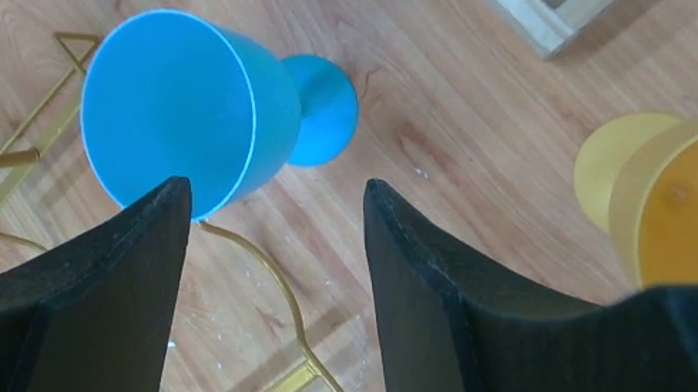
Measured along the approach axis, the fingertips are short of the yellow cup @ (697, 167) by 5.7cm.
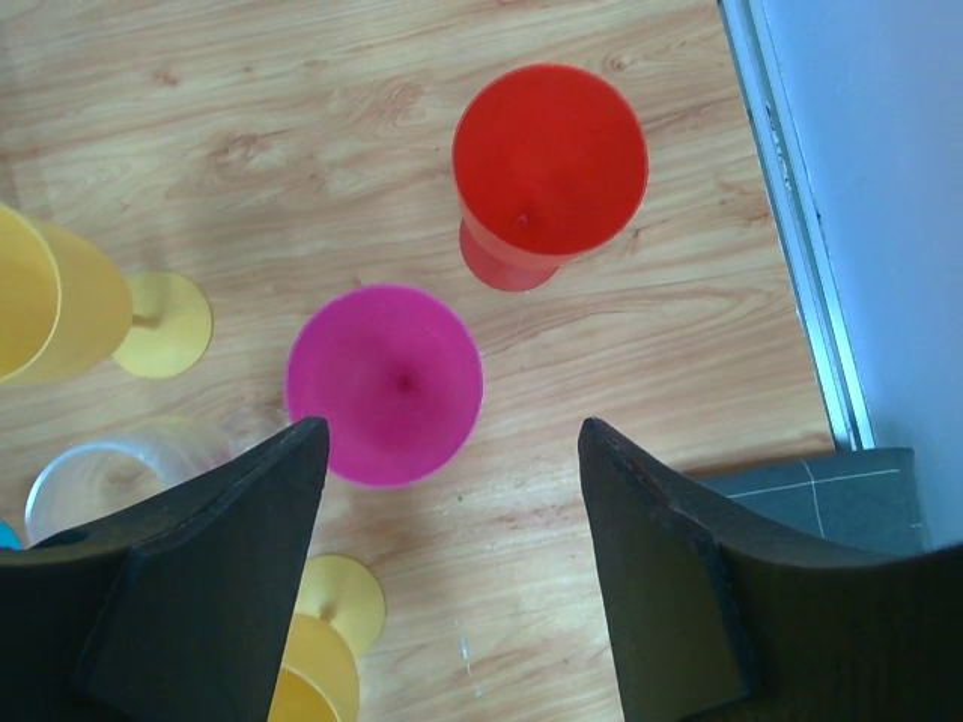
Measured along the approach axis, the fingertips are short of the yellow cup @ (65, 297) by 9.3cm.
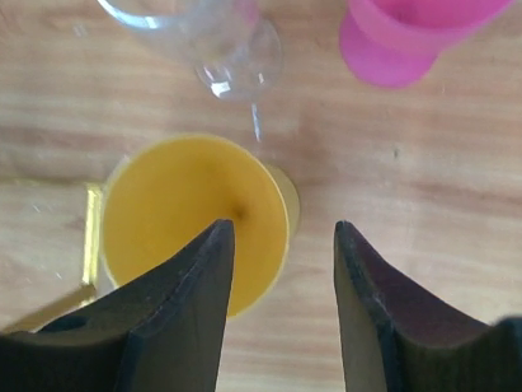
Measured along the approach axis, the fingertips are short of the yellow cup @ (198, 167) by 7.6cm.
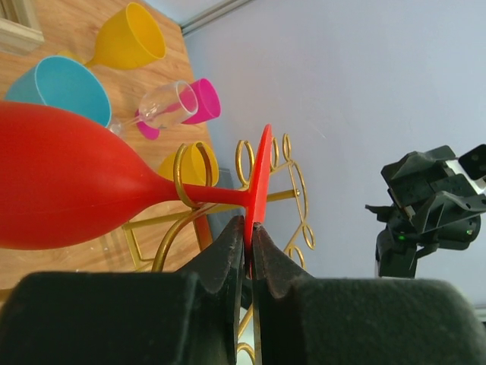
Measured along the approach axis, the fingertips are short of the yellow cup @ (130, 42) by 34.5cm.
